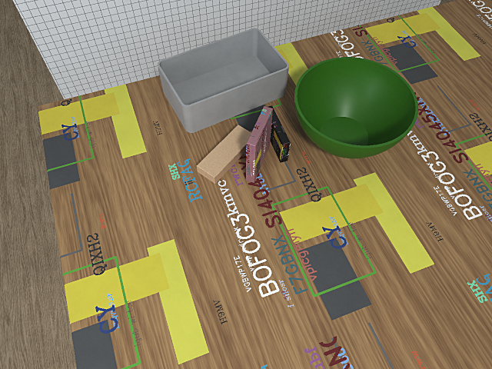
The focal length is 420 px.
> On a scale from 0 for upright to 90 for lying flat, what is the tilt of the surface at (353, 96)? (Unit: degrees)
36 degrees
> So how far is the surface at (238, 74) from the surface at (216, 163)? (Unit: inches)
7.9 inches
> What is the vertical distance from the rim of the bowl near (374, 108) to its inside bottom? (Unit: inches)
3.1 inches
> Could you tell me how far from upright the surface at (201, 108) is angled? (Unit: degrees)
0 degrees
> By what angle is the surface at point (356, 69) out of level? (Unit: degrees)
74 degrees
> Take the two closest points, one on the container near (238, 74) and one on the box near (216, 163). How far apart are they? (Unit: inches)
1.2 inches
